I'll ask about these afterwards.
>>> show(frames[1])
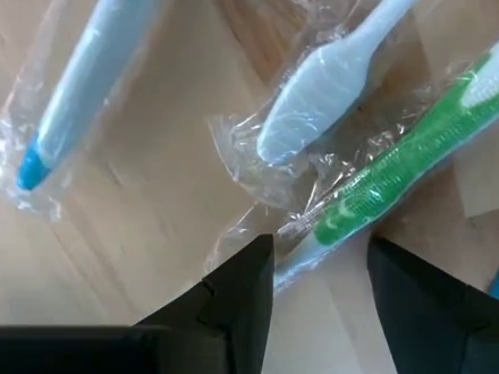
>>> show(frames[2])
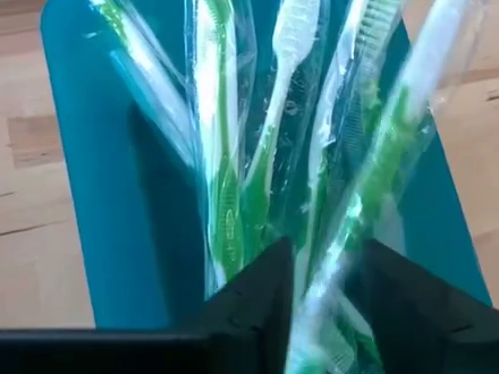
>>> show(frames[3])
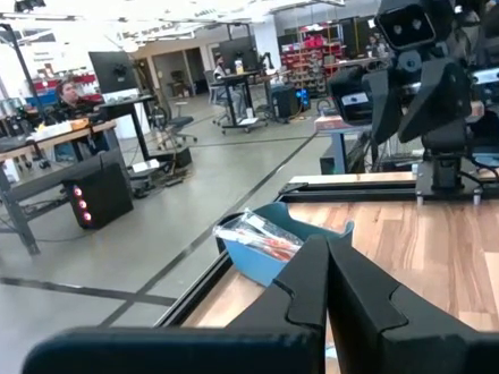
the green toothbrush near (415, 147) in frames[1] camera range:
80 mm
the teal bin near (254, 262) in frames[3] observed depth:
551 mm
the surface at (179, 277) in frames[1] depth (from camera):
117 mm
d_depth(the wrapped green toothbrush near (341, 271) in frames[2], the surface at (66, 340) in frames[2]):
70 mm
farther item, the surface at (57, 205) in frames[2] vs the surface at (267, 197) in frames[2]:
the surface at (57, 205) in frames[2]
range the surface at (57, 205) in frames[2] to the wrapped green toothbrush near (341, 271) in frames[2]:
137 mm
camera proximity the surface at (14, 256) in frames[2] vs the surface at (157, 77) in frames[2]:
the surface at (157, 77) in frames[2]
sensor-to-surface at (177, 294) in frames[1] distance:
120 mm
